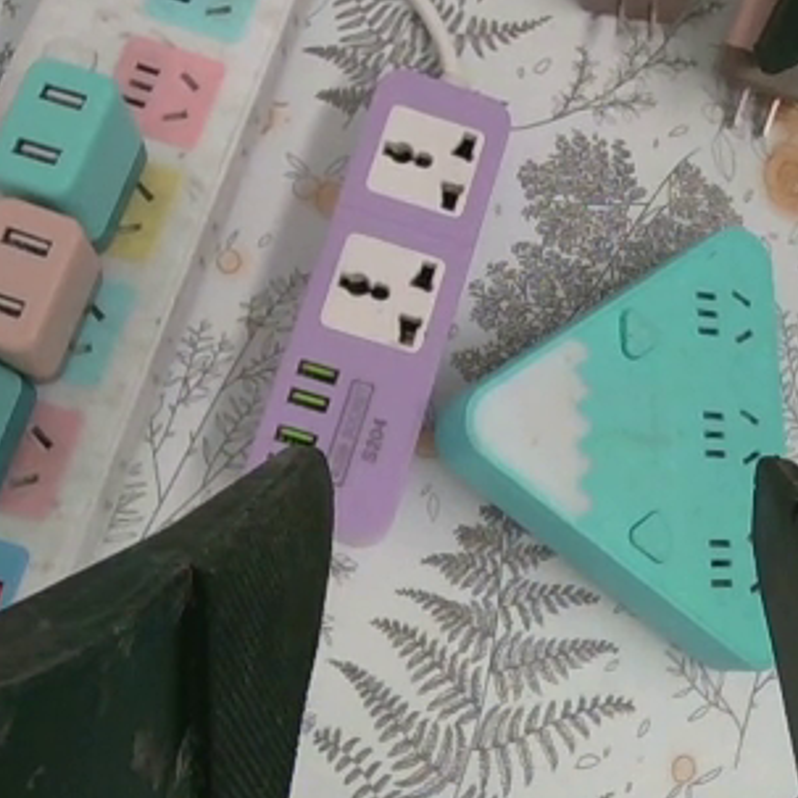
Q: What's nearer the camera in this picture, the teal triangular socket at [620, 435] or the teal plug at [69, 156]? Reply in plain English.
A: Between the teal triangular socket at [620, 435] and the teal plug at [69, 156], the one that comes first in depth is the teal plug.
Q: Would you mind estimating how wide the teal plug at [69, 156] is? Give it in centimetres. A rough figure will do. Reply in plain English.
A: A grasp on the teal plug at [69, 156] requires a jaw opening of about 4cm.
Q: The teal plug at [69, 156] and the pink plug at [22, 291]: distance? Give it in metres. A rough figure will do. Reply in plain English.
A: The estimated distance from the pink plug at [22, 291] to the teal plug at [69, 156] is 0.04m.
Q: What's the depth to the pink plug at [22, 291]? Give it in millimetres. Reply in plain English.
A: In this image, the depth of the pink plug at [22, 291] is roughly 272mm.
